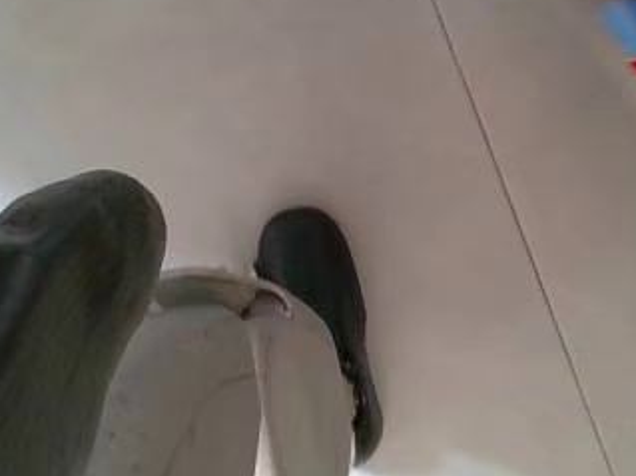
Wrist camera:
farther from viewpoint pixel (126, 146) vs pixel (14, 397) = pixel (126, 146)
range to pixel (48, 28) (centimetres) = 66
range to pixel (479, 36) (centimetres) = 63
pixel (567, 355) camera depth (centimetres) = 64
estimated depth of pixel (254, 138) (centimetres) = 66
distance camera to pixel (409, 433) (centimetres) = 66
